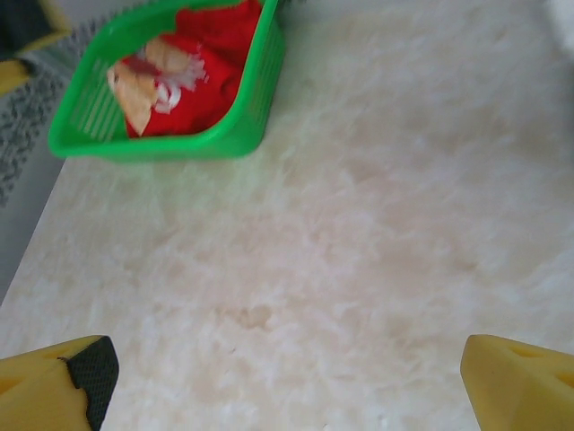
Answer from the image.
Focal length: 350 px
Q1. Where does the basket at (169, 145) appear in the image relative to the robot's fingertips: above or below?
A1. above

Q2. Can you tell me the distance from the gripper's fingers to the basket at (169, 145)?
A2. around 0.361 m

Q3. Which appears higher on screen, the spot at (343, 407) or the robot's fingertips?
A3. the robot's fingertips

